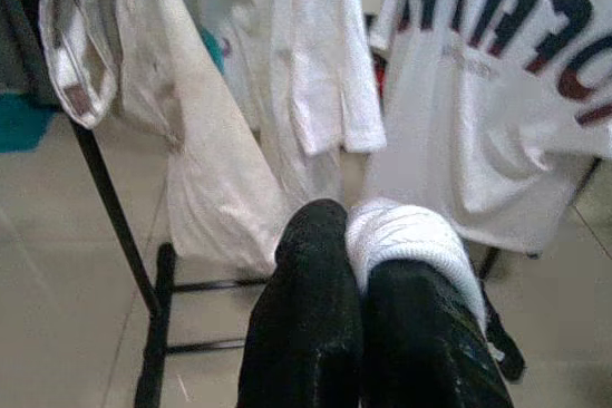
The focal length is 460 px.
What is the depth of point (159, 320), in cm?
86.2
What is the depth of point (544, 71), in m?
0.567
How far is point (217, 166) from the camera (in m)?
0.406
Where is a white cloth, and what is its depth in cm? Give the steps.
Pixel: (387, 230)
Endpoints: (346, 235), (475, 276)
Size in the image = sqrt((475 - 346)^2 + (276 - 235)^2) = 135 px
Real size: about 2.2 cm
Distance from the camera = focal length * real size / size in the image = 460 * 2.2 / 135 = 7.5 cm
